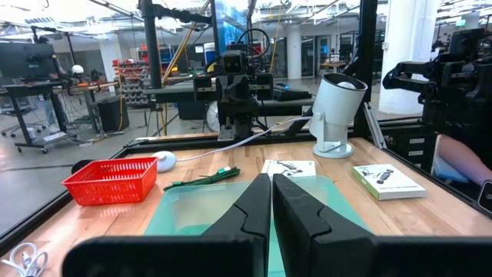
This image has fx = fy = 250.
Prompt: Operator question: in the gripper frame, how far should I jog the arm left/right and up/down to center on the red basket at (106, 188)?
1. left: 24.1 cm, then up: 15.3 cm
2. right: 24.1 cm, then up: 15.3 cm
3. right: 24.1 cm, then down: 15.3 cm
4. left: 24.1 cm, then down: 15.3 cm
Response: 4.

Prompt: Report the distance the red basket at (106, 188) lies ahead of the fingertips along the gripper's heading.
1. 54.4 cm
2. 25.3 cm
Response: 2.

